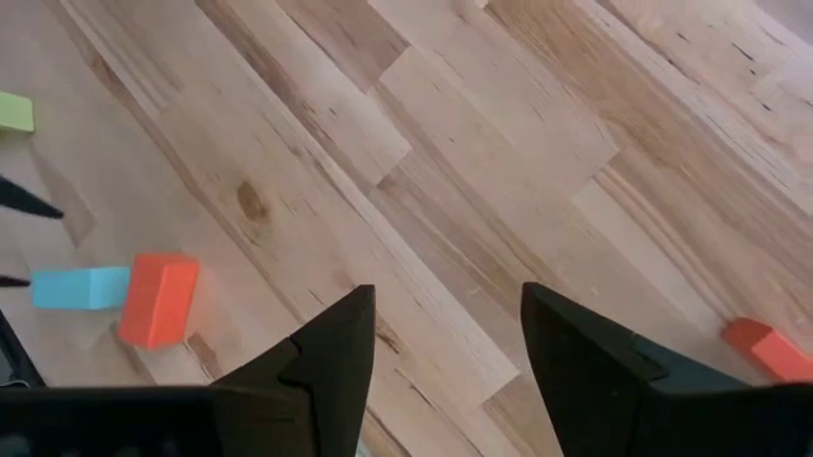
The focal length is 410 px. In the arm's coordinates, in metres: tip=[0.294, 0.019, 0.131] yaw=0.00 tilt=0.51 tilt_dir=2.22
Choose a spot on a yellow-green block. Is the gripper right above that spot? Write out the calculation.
Yellow-green block: pixel (15, 105)
Spot straight below the gripper: (510, 269)
Gap right in the picture ≈ -0.399 m
Gap up in the picture ≈ 0.131 m
Picture right, in the arm's axes = (cos(yaw), sin(yaw)) = (cos(0.00), sin(0.00)) = (1.000, 0.000)
Picture up, in the arm's axes = (-sin(yaw), cos(yaw)) = (0.000, 1.000)
Move = gap right × picture right + gap up × picture up = -0.399 × (1.000, 0.000) + 0.131 × (0.000, 1.000) = (-0.399, 0.131) m
Goal = tip + move = (0.294, 0.019) + (-0.399, 0.131) = (-0.105, 0.150) m
Length of the move = √((-0.399)² + 0.131²) = 0.420 m
Lined up (within 0.02 m)? 0.420 ≥ 0.02, so no
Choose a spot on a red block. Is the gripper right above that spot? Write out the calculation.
Red block: pixel (165, 272)
Spot straight below the gripper: (510, 269)
Gap right in the picture ≈ -0.225 m
Gap up in the picture ≈ -0.004 m
Picture right, in the arm's axes = (cos(yaw), sin(yaw)) = (cos(0.00), sin(0.00)) = (1.000, 0.000)
Picture up, in the arm's axes = (-sin(yaw), cos(yaw)) = (0.000, 1.000)
Move = gap right × picture right + gap up × picture up = -0.225 × (1.000, 0.000) + (-0.004) × (0.000, 1.000) = (-0.225, -0.004) m
Goal = tip + move = (0.294, 0.019) + (-0.225, -0.004) = (0.069, 0.015) m
Length of the move = √((-0.225)² + (-0.004)²) = 0.225 m
Lined up (within 0.02 m)? 0.225 ≥ 0.02, so no
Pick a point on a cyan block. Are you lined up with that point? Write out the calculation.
Cyan block: pixel (92, 287)
Spot straight below the gripper: (510, 269)
Gap right in the picture ≈ -0.290 m
Gap up in the picture ≈ -0.016 m
Picture right, in the arm's axes = (cos(yaw), sin(yaw)) = (cos(0.00), sin(0.00)) = (1.000, 0.000)
Picture up, in the arm's axes = (-sin(yaw), cos(yaw)) = (0.000, 1.000)
Move = gap right × picture right + gap up × picture up = -0.290 × (1.000, 0.000) + (-0.016) × (0.000, 1.000) = (-0.290, -0.016) m
Goal = tip + move = (0.294, 0.019) + (-0.290, -0.016) = (0.004, 0.003) m
Length of the move = √((-0.290)² + (-0.016)²) = 0.290 m
Lined up (within 0.02 m)? 0.290 ≥ 0.02, so no
